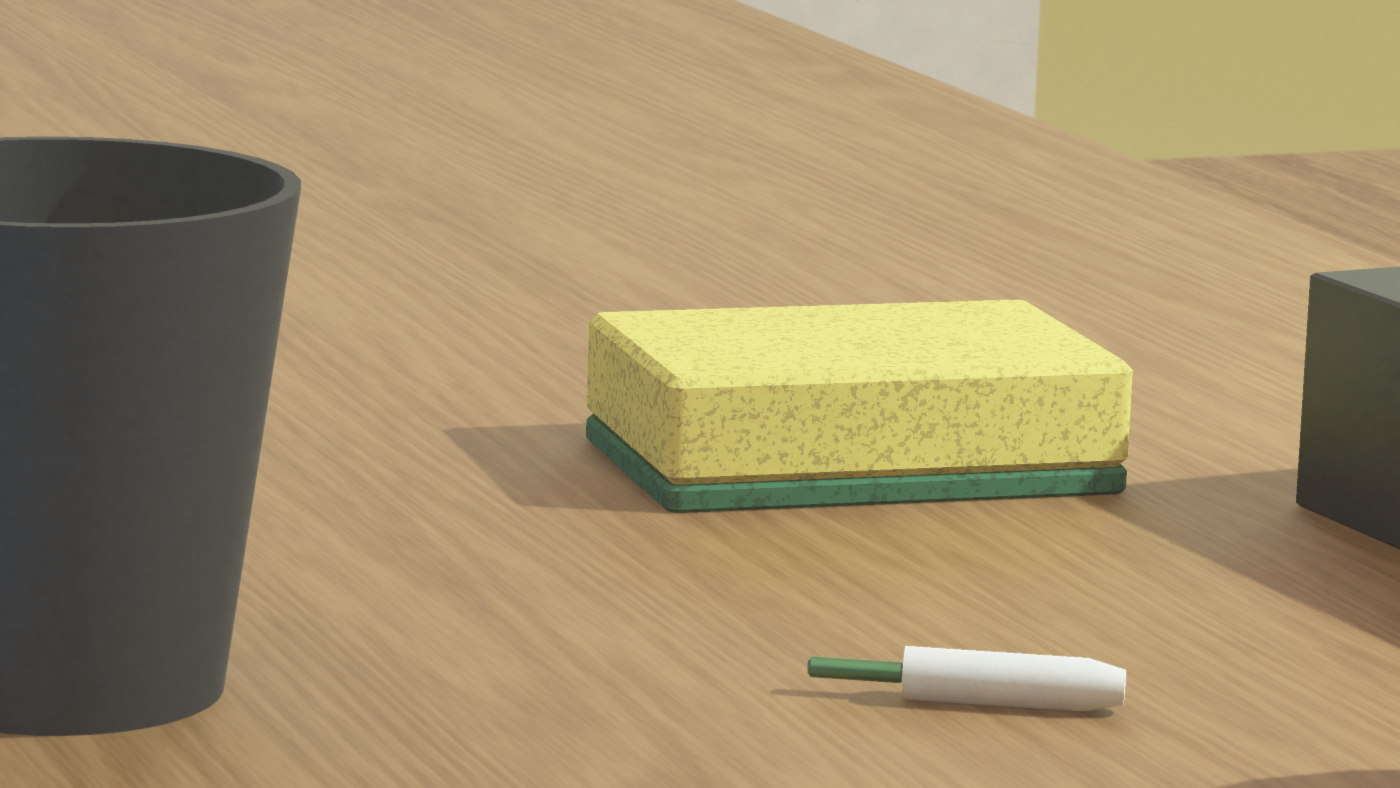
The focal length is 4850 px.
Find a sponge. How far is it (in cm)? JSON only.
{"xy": [856, 405], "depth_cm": 103.8}
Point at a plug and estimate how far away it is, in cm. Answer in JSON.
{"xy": [987, 678], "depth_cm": 89.7}
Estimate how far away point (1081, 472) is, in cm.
105.7
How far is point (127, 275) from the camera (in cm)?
83.7
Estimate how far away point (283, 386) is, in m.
1.135
